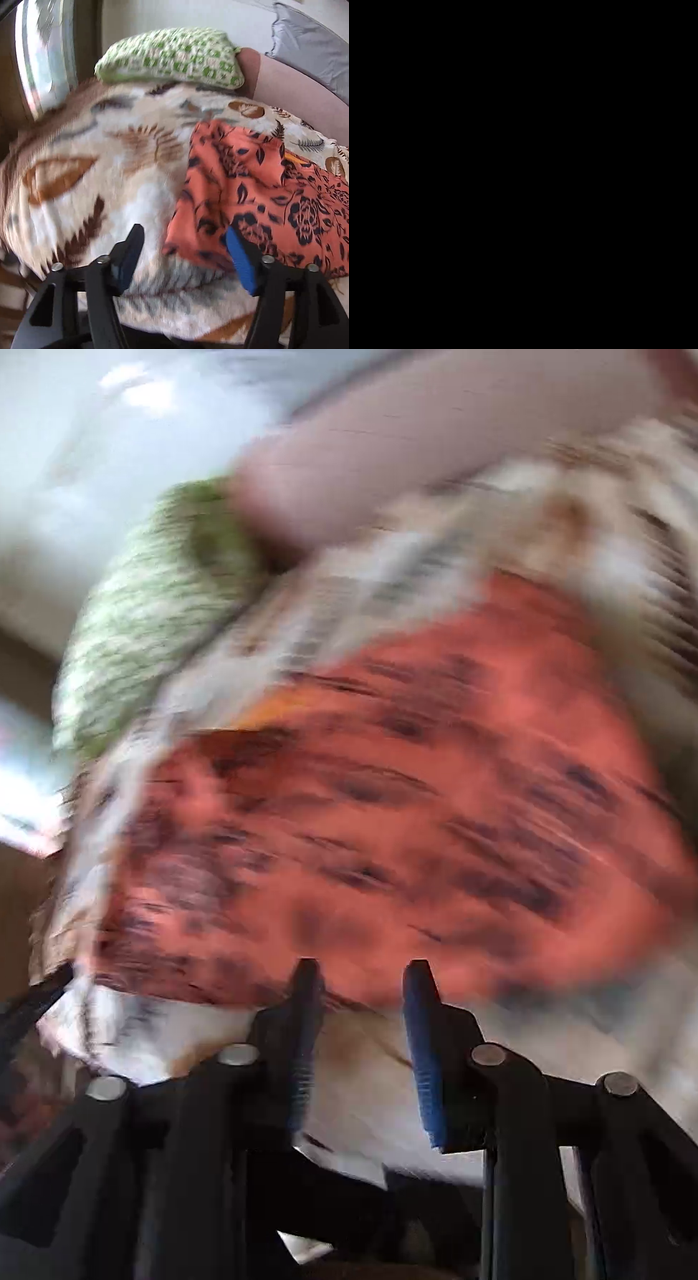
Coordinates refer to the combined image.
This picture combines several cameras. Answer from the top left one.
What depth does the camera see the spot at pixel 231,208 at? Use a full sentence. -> The distance between the lens and the spot at pixel 231,208 is 197 mm.
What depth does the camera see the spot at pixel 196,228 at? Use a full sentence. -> The distance between the lens and the spot at pixel 196,228 is 162 mm.
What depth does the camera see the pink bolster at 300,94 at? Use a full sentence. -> The distance between the lens and the pink bolster at 300,94 is 499 mm.
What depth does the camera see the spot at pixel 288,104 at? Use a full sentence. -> The distance between the lens and the spot at pixel 288,104 is 540 mm.
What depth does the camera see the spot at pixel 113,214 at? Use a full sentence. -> The distance between the lens and the spot at pixel 113,214 is 206 mm.
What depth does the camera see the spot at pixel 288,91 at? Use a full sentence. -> The distance between the lens and the spot at pixel 288,91 is 516 mm.
